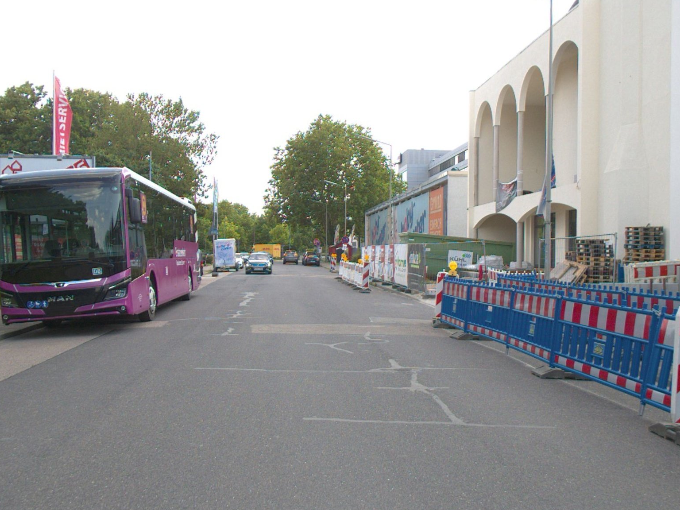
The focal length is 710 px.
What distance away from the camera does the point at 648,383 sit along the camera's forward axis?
24.6ft

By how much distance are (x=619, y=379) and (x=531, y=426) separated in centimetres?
216

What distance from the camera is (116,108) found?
259 ft

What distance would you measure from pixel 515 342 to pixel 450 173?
4181 centimetres

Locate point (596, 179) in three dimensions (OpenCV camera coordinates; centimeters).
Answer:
(1066, -300, 2960)

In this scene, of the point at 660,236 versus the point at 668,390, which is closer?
the point at 668,390

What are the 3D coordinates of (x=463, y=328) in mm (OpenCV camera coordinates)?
(2446, 1382, 14098)

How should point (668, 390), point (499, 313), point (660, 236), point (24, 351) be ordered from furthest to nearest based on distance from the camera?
1. point (660, 236)
2. point (499, 313)
3. point (24, 351)
4. point (668, 390)

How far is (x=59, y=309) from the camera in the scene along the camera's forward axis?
13886 millimetres

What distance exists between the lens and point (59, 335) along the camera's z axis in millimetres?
13695

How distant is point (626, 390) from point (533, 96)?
3938cm

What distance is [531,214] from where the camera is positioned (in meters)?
40.8

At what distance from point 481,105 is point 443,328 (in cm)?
3299

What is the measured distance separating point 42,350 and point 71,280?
253cm

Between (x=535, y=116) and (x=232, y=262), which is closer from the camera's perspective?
(x=535, y=116)

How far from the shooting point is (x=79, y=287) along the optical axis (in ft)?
45.7

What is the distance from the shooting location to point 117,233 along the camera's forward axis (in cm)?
1554

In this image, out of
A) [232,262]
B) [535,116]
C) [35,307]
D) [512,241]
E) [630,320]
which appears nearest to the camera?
[630,320]

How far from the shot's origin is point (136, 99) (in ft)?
259

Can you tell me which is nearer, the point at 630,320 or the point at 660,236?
the point at 630,320

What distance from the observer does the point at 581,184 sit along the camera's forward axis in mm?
29571

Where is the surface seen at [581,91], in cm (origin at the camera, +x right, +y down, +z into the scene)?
(1003, -646, 2958)

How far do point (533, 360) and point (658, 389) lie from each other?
348 cm
